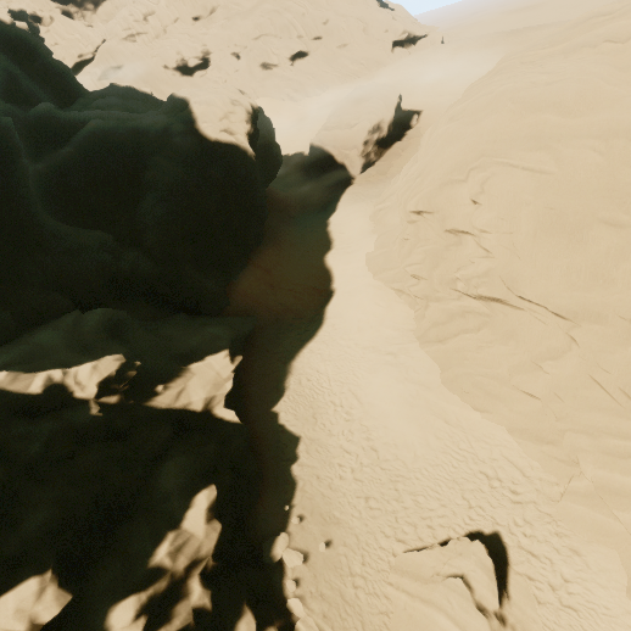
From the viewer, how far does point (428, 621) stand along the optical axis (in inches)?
441

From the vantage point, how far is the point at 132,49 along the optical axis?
60.4m

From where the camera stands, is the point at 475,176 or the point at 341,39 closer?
the point at 475,176

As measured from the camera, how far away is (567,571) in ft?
38.9

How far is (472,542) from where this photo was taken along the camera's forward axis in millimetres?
12265

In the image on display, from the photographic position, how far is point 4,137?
20.6 metres

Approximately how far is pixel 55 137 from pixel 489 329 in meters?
32.2

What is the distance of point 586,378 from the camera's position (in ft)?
42.4

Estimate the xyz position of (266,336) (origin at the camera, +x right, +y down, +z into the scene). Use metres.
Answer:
(-3.09, 1.30, 24.49)

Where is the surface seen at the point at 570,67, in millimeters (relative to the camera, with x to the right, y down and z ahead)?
(8760, -8521, 13127)

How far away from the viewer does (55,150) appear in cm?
2779

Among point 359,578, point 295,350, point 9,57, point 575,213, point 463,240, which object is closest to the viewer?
point 575,213

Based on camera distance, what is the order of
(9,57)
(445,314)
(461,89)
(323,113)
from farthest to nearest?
(323,113), (461,89), (9,57), (445,314)

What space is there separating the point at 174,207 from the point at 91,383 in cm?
1461

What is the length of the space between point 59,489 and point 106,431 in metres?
2.79

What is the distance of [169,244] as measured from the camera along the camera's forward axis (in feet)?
85.4

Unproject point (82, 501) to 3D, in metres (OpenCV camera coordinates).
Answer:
(-6.86, 5.45, 11.64)

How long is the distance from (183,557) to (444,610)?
7628 millimetres

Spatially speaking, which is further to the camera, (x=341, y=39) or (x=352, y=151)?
(x=341, y=39)

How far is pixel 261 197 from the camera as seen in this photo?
28.9 m

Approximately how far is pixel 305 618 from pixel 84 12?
91.2 metres

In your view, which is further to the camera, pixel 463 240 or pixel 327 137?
pixel 327 137

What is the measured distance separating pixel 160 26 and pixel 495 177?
235 ft
